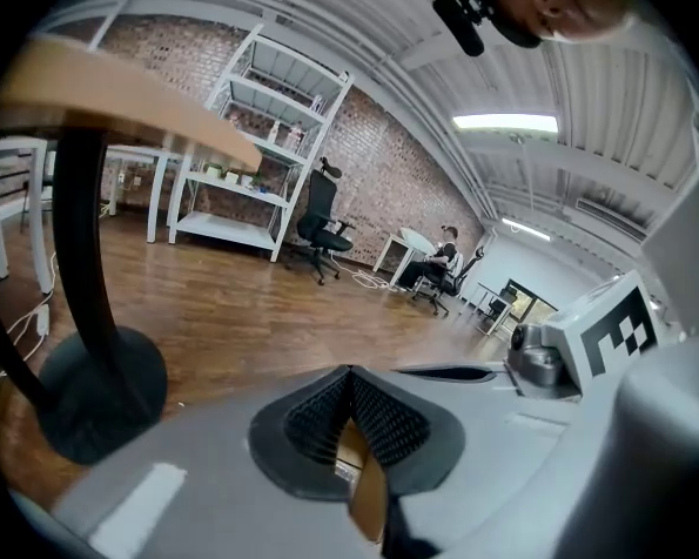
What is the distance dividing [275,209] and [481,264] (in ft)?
18.071

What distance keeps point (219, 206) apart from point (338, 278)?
5.361ft

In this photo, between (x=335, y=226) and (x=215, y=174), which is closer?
(x=215, y=174)

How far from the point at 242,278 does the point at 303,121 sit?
1591 millimetres

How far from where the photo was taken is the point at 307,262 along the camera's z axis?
214.4cm

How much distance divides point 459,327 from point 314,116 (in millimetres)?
3195

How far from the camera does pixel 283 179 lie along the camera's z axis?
1848 mm

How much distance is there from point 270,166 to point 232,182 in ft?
2.324

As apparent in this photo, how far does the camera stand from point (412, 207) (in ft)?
9.628

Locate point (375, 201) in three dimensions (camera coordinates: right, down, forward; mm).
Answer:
(394, -1191, 2551)

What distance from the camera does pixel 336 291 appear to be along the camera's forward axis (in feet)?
5.721

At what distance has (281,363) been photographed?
2.458 ft

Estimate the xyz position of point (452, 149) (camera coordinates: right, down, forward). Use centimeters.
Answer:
(168.3, -211.2, 226.0)

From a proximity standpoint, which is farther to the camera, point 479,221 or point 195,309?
point 479,221

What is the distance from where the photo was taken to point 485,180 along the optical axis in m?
3.078

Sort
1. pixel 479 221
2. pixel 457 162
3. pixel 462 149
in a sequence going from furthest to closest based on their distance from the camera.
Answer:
1. pixel 479 221
2. pixel 457 162
3. pixel 462 149

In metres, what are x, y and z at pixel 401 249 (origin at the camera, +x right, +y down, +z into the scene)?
(0.994, -0.578, 3.309)

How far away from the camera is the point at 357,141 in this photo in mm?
1975

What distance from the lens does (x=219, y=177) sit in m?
1.227

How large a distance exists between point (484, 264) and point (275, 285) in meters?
5.614

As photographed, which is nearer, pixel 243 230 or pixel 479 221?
pixel 243 230

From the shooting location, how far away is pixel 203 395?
1.474ft

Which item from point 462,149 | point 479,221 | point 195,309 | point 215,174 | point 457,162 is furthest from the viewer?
point 479,221
